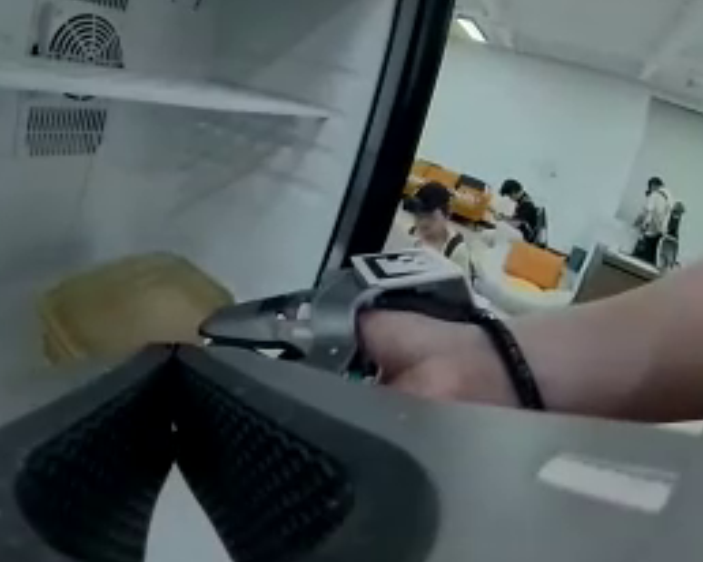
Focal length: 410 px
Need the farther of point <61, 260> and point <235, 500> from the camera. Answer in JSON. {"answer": "point <61, 260>"}
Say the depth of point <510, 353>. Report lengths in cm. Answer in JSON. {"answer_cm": 25.6}
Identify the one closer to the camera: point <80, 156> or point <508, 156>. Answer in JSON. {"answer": "point <80, 156>"}
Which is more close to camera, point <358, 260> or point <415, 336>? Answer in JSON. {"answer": "point <415, 336>"}
